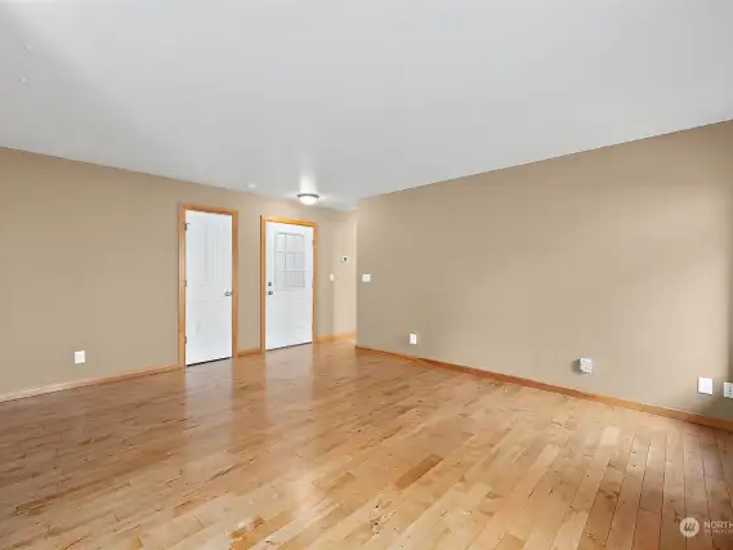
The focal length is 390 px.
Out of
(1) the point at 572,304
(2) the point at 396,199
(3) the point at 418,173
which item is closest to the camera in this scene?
(1) the point at 572,304

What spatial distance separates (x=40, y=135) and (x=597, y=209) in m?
4.97

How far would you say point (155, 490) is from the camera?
2106mm

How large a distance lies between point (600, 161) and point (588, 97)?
1.26 m

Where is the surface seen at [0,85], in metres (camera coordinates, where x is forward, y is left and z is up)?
(2.36, 2.26, 1.17)

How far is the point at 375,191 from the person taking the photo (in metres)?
5.36

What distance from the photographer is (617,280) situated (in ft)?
11.5

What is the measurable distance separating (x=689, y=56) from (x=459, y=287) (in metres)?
2.98

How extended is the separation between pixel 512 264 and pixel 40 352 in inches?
192

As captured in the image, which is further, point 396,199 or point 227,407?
point 396,199

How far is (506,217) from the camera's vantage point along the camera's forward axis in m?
4.27

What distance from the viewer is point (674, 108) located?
2.77 meters

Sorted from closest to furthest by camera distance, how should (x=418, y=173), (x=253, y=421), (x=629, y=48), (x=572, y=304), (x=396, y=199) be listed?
(x=629, y=48), (x=253, y=421), (x=572, y=304), (x=418, y=173), (x=396, y=199)

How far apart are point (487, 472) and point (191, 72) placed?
2935 millimetres

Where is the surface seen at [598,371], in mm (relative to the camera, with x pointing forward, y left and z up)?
(3623, -2167, -902)

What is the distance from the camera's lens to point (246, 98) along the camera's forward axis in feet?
8.36

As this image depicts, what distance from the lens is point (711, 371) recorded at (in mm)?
3088

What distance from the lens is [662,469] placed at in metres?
2.40

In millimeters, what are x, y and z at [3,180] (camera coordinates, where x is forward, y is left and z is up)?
(3547, 3371, 874)

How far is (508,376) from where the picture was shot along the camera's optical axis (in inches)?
166

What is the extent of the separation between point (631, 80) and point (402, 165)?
2171 mm

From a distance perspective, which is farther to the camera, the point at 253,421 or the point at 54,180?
the point at 54,180

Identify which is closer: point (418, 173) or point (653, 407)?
point (653, 407)
